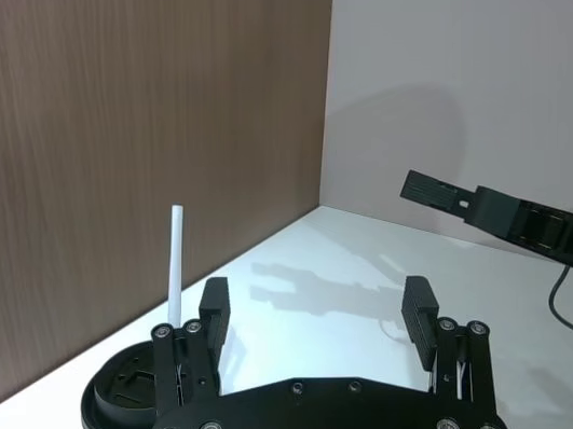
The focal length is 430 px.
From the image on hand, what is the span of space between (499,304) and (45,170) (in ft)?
1.92

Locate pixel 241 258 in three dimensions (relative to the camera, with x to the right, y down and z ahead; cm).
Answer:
(-6.8, 6.6, 64.7)

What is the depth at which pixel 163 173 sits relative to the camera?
1.642ft

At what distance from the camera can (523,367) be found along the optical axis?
476mm

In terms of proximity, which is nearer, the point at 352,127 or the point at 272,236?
the point at 272,236

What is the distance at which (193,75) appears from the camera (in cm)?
50.3

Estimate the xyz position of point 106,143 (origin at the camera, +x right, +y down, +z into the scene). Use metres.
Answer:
(-0.178, -0.070, 0.424)

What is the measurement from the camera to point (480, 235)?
2.524 ft

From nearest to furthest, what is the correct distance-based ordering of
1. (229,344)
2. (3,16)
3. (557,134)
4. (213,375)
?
1. (213,375)
2. (3,16)
3. (229,344)
4. (557,134)

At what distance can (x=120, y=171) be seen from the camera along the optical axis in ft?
1.47

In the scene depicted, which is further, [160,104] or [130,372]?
[160,104]

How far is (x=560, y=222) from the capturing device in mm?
223

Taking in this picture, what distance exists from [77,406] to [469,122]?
66.7 cm

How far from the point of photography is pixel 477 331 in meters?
0.15

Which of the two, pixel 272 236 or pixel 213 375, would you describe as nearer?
pixel 213 375

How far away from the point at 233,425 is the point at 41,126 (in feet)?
1.14

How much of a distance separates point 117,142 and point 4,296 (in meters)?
0.17

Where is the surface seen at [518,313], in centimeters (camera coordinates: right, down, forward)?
(32.5, 13.8, 58.2)

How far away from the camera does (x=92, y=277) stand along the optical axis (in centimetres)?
45.0

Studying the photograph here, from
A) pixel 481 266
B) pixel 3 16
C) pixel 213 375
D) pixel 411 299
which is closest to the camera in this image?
pixel 213 375

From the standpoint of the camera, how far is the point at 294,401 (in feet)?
0.37

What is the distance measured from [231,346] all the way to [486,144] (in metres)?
0.53

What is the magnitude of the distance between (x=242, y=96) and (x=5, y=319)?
38.0 centimetres
